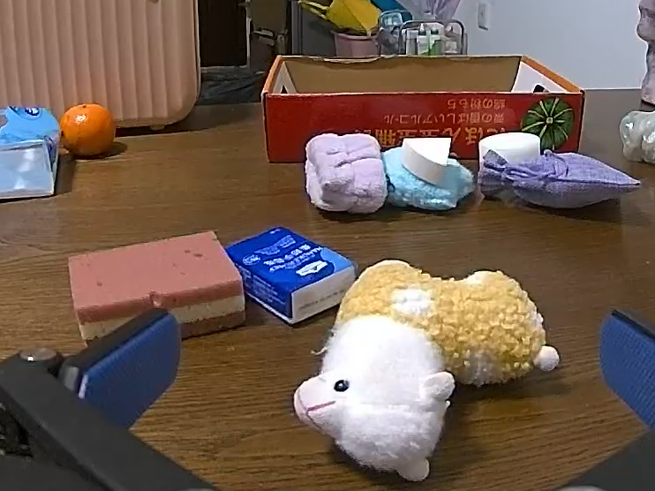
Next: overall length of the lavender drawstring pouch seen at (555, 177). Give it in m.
0.135
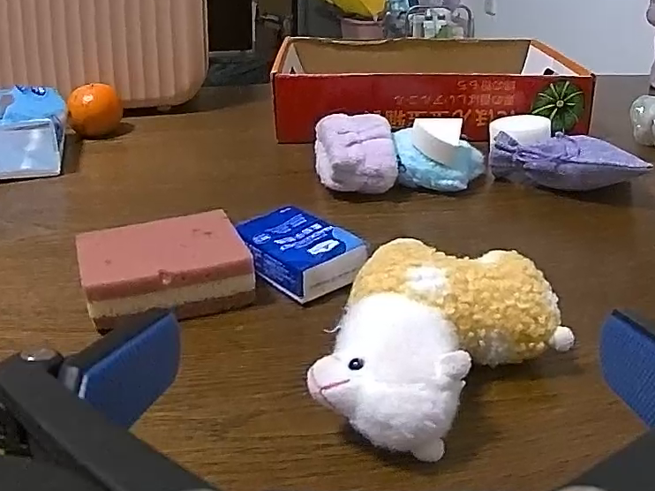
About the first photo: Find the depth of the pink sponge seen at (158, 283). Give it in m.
0.353
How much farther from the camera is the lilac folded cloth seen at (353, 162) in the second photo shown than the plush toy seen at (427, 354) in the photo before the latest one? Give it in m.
0.225
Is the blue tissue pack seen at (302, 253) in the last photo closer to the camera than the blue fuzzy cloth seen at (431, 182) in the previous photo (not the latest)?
Yep
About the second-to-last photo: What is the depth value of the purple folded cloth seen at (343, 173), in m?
0.511
